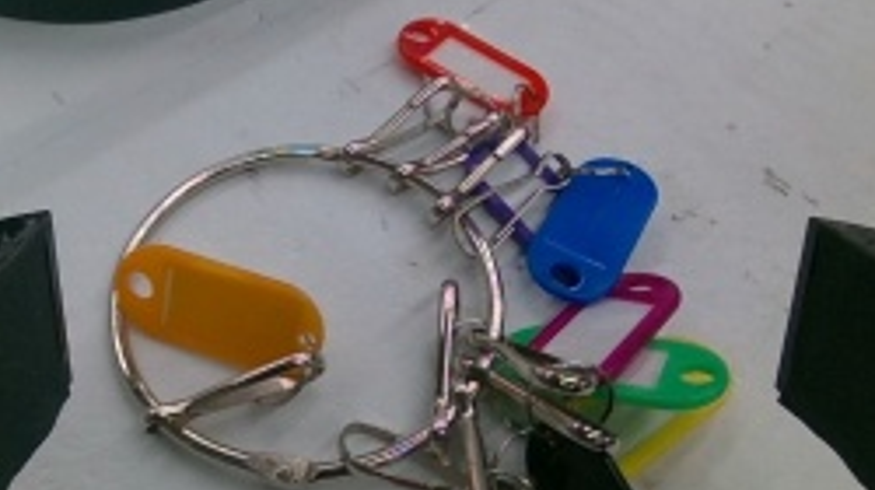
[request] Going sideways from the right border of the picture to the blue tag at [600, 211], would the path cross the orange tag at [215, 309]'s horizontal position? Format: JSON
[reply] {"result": "no"}
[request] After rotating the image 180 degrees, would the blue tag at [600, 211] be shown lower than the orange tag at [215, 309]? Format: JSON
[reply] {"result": "yes"}
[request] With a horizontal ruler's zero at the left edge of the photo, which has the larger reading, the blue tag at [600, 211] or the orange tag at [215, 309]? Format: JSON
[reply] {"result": "the blue tag"}
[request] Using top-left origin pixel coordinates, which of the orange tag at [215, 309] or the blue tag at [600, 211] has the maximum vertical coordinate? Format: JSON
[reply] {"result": "the orange tag"}
